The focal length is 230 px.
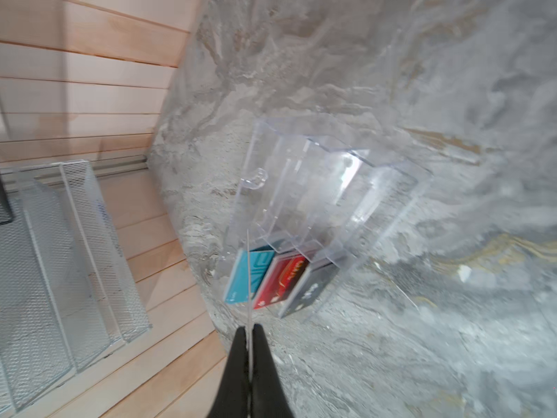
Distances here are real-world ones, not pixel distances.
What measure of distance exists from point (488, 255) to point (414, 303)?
0.070m

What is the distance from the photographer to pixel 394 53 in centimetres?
18.9

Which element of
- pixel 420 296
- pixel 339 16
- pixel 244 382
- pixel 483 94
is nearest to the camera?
pixel 244 382

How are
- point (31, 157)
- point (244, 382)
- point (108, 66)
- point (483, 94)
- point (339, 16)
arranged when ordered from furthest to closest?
point (31, 157)
point (108, 66)
point (339, 16)
point (483, 94)
point (244, 382)

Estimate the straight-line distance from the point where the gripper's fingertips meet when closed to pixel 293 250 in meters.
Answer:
0.137

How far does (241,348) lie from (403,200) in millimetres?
185

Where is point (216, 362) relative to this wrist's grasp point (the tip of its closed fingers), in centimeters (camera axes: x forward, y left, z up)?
(47.3, 14.2, -30.5)

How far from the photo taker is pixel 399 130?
0.201 meters

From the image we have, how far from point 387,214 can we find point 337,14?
167 mm

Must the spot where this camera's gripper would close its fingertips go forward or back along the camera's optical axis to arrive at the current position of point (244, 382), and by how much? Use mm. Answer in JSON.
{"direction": "back", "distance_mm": 30}

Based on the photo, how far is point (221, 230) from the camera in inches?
15.84

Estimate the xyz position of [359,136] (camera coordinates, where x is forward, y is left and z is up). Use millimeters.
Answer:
(221, -70, 62)

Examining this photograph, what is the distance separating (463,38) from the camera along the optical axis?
166 mm

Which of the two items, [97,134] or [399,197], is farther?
[97,134]

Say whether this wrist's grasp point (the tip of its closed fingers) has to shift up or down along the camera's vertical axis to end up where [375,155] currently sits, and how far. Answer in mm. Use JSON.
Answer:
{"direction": "up", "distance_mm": 93}

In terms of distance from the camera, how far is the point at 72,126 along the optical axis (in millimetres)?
386

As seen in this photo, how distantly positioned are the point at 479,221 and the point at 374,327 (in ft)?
0.455

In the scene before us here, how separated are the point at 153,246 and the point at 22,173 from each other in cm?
28.3

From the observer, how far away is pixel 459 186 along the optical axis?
189mm

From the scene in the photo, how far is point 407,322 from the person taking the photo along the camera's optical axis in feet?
0.787

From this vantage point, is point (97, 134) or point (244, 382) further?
point (97, 134)

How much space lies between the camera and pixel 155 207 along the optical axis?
58.1 centimetres

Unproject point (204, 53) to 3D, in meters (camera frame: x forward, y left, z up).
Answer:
(0.315, 0.106, 0.206)

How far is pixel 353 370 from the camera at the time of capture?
29.6 centimetres

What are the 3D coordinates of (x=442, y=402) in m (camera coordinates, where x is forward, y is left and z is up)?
(0.240, -0.147, -0.166)

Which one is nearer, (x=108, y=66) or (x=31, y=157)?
(x=108, y=66)

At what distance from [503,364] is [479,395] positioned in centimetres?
3.8
